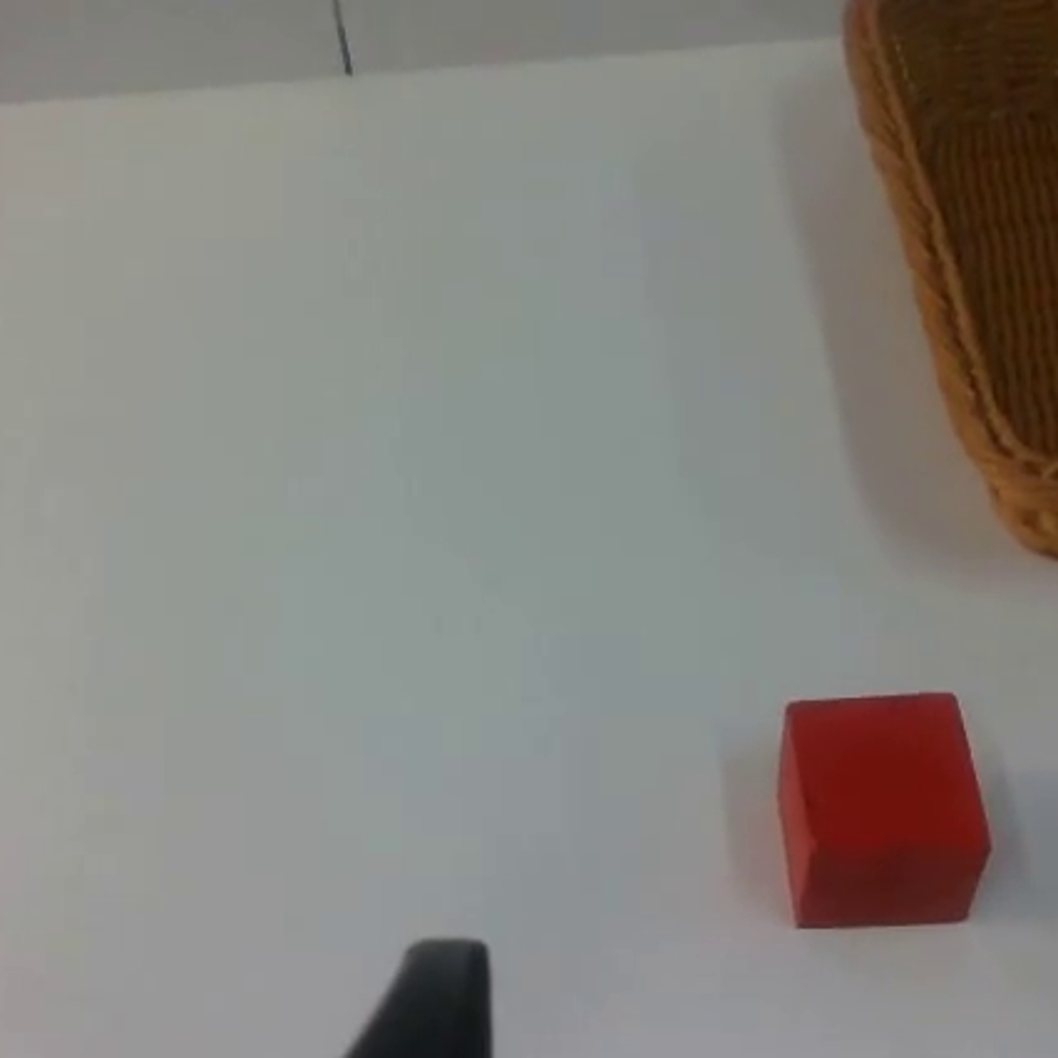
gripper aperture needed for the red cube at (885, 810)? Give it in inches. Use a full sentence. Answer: Side to side, the width of the red cube at (885, 810) is about 2.3 inches.
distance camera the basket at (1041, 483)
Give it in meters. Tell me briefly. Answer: The depth of the basket at (1041, 483) is 0.459 meters.
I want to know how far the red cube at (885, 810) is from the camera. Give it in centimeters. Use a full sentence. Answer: From the viewpoint of this photo, the red cube at (885, 810) is 41.0 centimeters away.
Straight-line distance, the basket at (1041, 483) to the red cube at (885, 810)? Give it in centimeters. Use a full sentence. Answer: Taking depth into account, the basket at (1041, 483) and the red cube at (885, 810) are 12.0 centimeters apart.
